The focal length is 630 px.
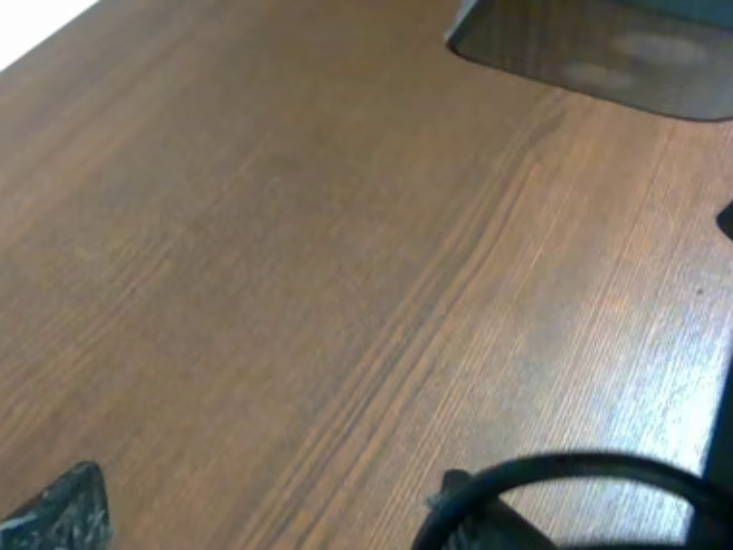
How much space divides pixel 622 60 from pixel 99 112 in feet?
1.540

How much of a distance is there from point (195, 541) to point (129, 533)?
3.3 centimetres

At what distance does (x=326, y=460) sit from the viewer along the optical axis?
32.4 centimetres

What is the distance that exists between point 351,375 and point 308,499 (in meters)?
0.073

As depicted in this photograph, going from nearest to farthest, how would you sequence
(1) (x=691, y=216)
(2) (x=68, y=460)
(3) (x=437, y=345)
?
(2) (x=68, y=460) < (3) (x=437, y=345) < (1) (x=691, y=216)

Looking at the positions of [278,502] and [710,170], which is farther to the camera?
[710,170]

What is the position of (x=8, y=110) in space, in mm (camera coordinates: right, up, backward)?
(-283, 131, -461)

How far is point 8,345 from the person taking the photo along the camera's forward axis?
0.344 meters

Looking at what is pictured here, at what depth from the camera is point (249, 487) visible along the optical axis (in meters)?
0.312

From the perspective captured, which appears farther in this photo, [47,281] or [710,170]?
[710,170]

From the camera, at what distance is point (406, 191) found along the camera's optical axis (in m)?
0.441

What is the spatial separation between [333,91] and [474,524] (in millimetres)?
452

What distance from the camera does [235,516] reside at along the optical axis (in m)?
0.303

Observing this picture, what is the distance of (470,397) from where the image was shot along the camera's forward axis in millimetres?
354

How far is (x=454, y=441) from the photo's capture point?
0.338 m

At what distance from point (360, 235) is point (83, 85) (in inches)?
10.59

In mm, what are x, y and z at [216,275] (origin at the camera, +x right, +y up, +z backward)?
(-95, -1, -386)

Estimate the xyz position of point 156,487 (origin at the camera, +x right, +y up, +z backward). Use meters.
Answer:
(-0.107, -0.109, -0.306)

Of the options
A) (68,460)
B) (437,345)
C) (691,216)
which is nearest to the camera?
(68,460)

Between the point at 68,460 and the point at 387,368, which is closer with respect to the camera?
the point at 68,460

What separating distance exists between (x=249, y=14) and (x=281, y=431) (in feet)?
1.300

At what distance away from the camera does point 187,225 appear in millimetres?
408

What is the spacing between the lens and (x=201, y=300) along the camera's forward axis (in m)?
0.374
